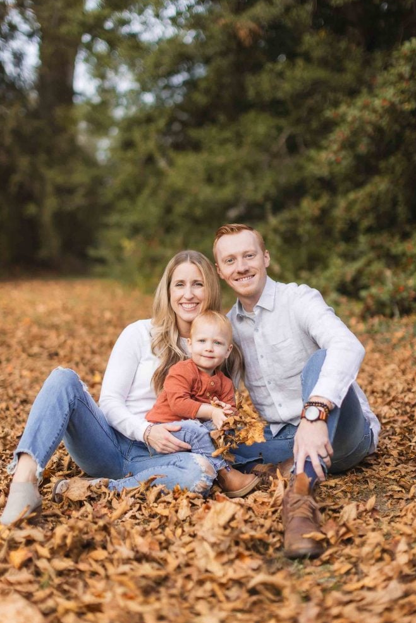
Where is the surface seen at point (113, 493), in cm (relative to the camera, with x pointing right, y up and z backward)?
(-52, -101, -337)

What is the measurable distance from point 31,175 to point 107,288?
4.64 metres

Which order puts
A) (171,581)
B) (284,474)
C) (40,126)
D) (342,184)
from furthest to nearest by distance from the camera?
(40,126) → (342,184) → (284,474) → (171,581)

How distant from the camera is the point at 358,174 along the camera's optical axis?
10.1 metres

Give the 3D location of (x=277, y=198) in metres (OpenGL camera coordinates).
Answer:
(1.44, 2.36, -12.63)

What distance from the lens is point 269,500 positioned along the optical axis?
3.19m

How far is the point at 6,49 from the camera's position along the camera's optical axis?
15.8 metres

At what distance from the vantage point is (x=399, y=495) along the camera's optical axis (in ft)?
11.2

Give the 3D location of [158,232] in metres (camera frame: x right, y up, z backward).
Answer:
(-1.21, 1.91, -14.78)

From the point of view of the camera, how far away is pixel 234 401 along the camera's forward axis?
356 centimetres

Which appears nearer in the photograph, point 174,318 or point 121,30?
point 174,318

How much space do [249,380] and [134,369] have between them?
2.29 feet

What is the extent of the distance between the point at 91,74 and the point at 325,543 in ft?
43.3

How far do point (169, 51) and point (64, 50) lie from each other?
429 centimetres

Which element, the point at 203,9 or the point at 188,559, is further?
the point at 203,9

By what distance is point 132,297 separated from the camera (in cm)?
1396

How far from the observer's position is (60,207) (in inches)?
740

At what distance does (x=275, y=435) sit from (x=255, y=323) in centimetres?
69

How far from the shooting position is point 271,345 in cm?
354

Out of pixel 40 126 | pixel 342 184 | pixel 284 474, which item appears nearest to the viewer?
pixel 284 474

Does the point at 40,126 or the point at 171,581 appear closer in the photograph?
the point at 171,581

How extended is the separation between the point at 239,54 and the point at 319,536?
1154 cm

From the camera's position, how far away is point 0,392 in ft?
18.7
